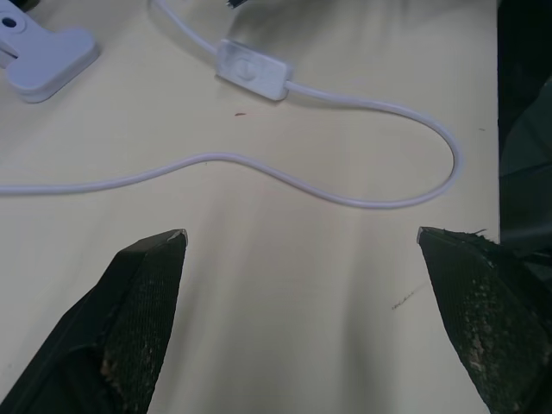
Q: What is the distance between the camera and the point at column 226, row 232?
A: 18.0 cm
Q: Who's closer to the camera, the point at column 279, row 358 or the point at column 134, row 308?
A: the point at column 134, row 308
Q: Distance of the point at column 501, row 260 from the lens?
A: 7.1 cm
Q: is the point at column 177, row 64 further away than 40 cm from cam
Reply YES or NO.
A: NO
